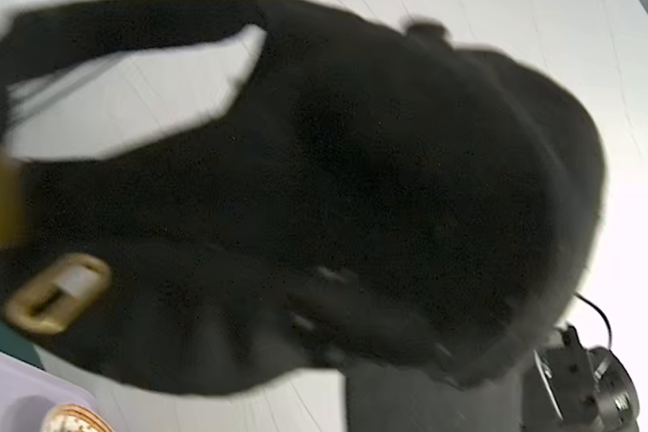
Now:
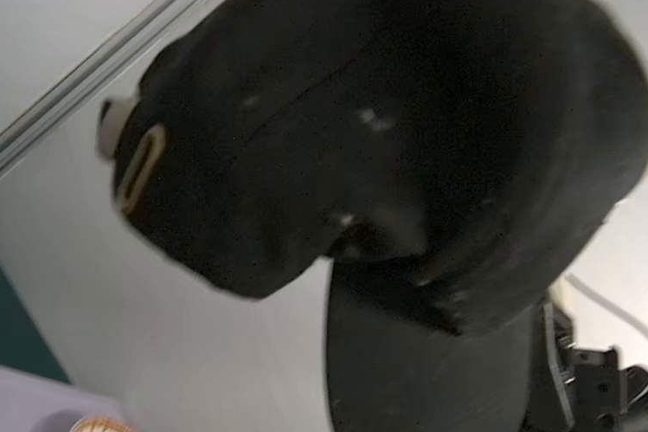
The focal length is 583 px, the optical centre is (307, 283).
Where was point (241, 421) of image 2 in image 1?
[216, 424]
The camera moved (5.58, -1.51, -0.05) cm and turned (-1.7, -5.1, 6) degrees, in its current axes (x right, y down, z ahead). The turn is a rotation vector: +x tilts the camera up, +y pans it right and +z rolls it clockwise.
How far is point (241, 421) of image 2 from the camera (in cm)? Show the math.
Same point in image 1: (216, 424)
Lens distortion: small, but non-square pixels can throw off triangulation
Depth ~ 80.0 cm
